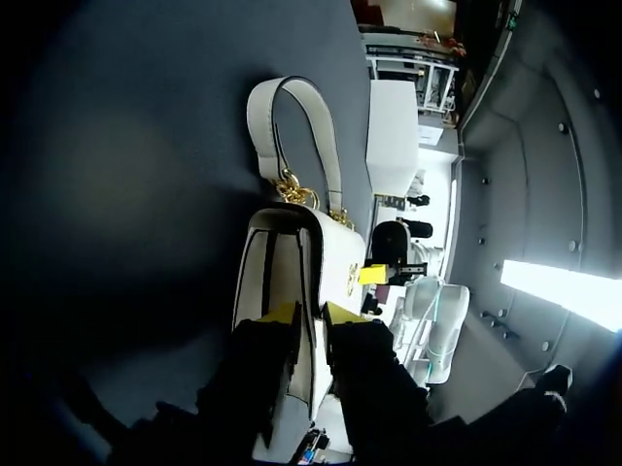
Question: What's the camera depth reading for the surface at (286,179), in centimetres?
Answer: 12.5

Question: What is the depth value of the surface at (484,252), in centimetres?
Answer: 326.6

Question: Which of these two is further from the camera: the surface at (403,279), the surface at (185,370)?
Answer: surface at (403,279)

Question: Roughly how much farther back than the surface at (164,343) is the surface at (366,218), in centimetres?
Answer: 66.1

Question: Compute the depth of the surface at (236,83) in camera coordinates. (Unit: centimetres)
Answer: 8.2

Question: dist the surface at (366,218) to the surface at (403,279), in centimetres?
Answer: 41.9

